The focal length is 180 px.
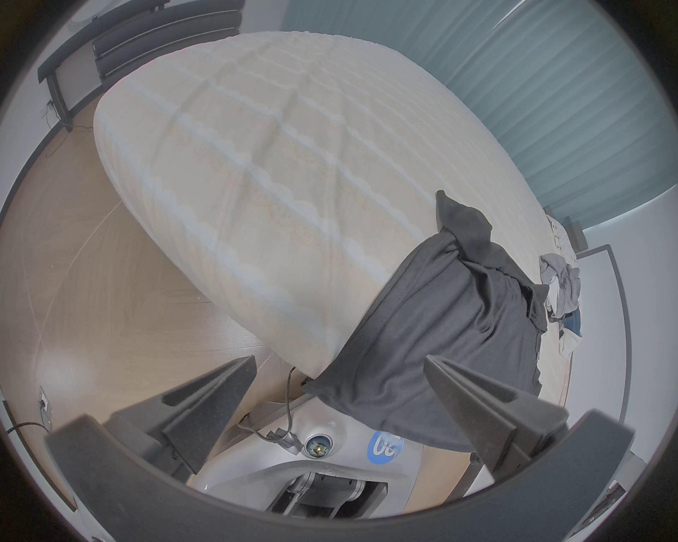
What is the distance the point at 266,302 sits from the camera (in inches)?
5.52

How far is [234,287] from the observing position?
0.138 meters

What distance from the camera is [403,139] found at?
256 millimetres

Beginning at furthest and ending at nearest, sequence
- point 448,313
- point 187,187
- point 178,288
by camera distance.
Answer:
point 178,288 → point 448,313 → point 187,187

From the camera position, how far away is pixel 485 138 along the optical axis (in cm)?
55.6

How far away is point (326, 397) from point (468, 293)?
21.7 cm

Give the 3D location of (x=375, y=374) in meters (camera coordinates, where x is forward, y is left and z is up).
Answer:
(0.153, -0.035, -0.096)

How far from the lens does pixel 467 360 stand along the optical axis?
190mm

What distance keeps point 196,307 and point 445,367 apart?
0.601 metres

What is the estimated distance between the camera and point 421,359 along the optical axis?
167 millimetres

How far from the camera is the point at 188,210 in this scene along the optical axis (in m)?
0.128

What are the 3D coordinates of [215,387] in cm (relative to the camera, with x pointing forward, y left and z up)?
(5.6, 4.7, -4.6)

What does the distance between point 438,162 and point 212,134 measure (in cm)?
34.9

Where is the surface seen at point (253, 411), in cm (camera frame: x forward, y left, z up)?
(42.3, 24.8, -41.4)

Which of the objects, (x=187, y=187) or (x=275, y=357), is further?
(x=275, y=357)

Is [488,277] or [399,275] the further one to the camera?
[488,277]

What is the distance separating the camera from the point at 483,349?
0.199 metres

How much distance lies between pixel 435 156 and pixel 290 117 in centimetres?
25.9

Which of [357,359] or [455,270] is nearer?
[357,359]

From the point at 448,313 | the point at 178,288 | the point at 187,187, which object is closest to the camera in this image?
the point at 187,187

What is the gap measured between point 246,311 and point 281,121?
0.701 feet

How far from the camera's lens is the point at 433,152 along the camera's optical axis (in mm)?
282

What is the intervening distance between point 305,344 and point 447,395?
0.111 meters
